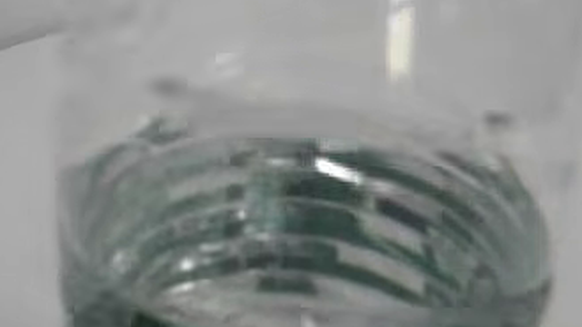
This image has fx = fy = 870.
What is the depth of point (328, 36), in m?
0.454
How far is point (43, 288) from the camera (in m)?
0.242
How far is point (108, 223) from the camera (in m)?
0.274
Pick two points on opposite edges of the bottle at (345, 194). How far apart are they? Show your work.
True size: about 17.4 cm
Opposite edges: (61, 194), (565, 194)
Size in pixels = 565 - 61 = 504 px
